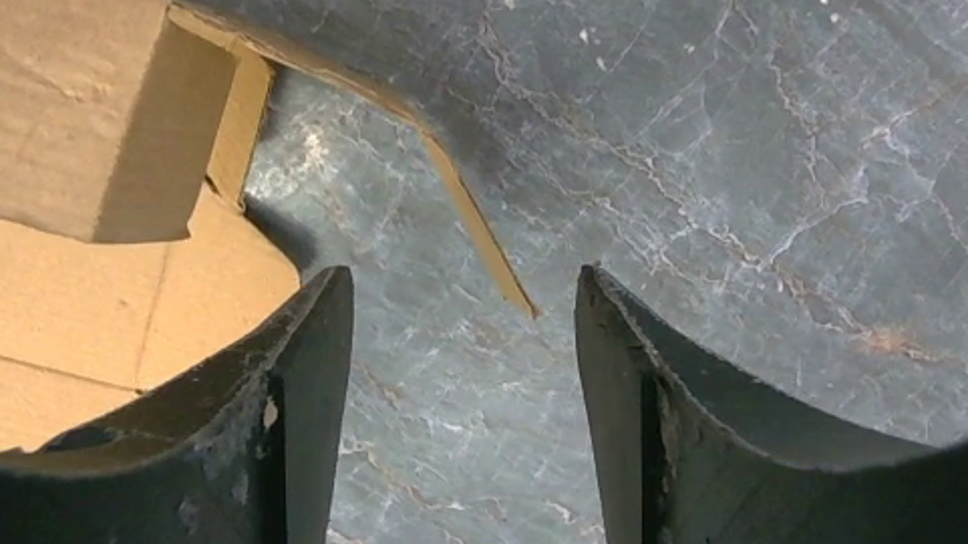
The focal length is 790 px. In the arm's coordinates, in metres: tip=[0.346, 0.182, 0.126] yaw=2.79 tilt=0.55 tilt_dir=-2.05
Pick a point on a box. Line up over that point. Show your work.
Box: at (45, 117)
Spot straight below the gripper: (436, 133)
Error right in the picture ≈ -0.077 m
Error up in the picture ≈ 0.032 m
Picture right, in the arm's axes = (cos(yaw), sin(yaw)) = (cos(2.79), sin(2.79)) = (-0.939, 0.344)
Picture up, in the arm's axes = (-sin(yaw), cos(yaw)) = (-0.344, -0.939)
Move = error right * picture right + error up * picture up = -0.077 * (-0.939, 0.344) + 0.032 * (-0.344, -0.939) = (0.061, -0.057) m
Target = tip + move = (0.346, 0.182) + (0.061, -0.057) = (0.407, 0.125) m
Distance to move = sqrt(0.061^2 + (-0.057)^2) = 0.083 m
Lined up already (within 0.02 m)? 0.083 >= 0.02, so no
